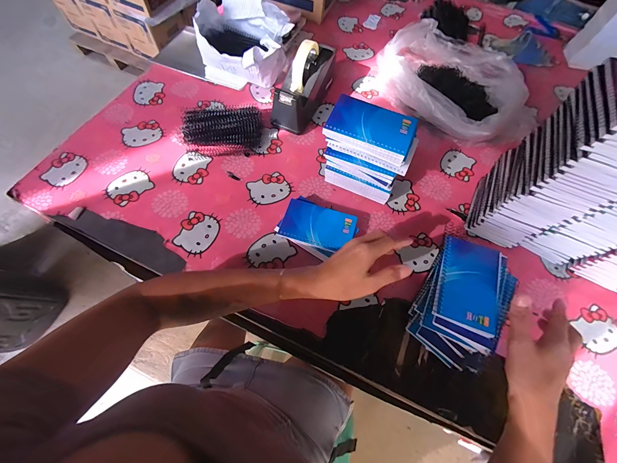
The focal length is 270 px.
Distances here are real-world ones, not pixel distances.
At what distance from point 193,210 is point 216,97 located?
0.330 metres

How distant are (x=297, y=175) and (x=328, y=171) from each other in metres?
0.079

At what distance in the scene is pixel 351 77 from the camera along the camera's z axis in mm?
723

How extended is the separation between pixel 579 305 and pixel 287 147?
0.636 metres

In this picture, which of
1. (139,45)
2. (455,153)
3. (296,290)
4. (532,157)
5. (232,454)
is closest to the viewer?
(232,454)

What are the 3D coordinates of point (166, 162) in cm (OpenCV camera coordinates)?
(-30.1, -14.7, 57.2)

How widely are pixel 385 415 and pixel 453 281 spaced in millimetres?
1064

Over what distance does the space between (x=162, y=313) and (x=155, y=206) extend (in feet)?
0.898

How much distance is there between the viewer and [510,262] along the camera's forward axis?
1.685ft

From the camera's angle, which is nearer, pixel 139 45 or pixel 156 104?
pixel 156 104

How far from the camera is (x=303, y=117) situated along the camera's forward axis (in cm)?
61.3

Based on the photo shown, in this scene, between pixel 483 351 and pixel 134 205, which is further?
pixel 134 205

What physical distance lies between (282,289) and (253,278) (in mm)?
43

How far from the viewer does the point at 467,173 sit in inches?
23.68

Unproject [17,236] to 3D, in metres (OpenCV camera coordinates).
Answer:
(-1.544, 0.024, 1.433)

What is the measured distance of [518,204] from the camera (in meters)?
0.423

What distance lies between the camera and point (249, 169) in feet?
1.886

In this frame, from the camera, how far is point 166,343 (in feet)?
4.113

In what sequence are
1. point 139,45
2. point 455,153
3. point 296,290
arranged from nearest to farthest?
point 296,290
point 455,153
point 139,45

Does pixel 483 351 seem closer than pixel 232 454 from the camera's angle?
No

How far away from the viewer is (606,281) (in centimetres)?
49.7

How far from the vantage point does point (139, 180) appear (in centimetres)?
55.0

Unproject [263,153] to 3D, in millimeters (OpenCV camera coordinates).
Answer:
(-99, -171, 596)
